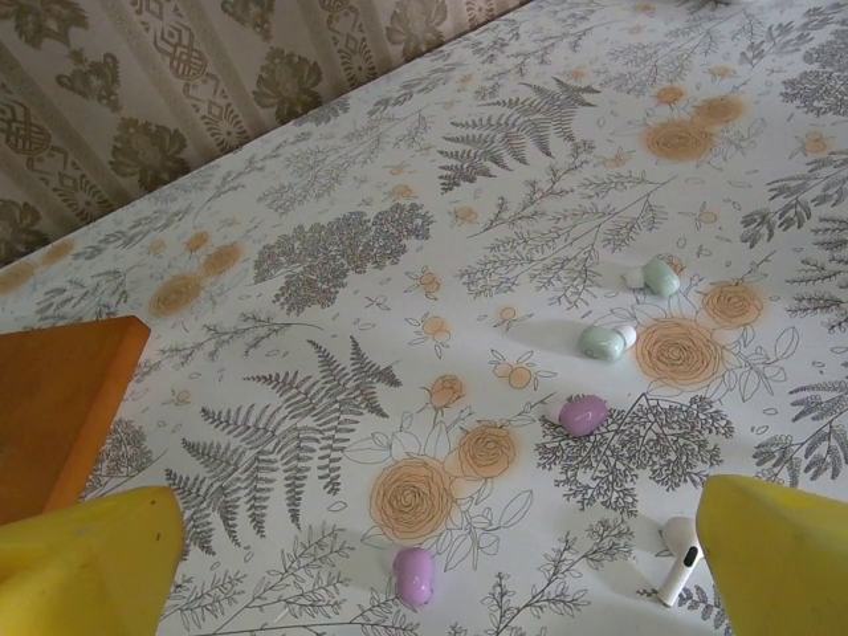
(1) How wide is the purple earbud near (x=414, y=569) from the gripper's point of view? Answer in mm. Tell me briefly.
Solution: Around 15 millimeters across.
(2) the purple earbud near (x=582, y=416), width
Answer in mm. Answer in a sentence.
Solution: It measures about 15 millimeters.
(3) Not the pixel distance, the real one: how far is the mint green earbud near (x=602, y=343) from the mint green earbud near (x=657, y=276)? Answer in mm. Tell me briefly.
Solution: Roughly 52 millimeters.
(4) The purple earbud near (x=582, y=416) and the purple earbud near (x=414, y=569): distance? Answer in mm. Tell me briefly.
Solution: approx 98 millimeters
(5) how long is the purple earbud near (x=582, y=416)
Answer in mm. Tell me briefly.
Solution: Around 22 millimeters long.
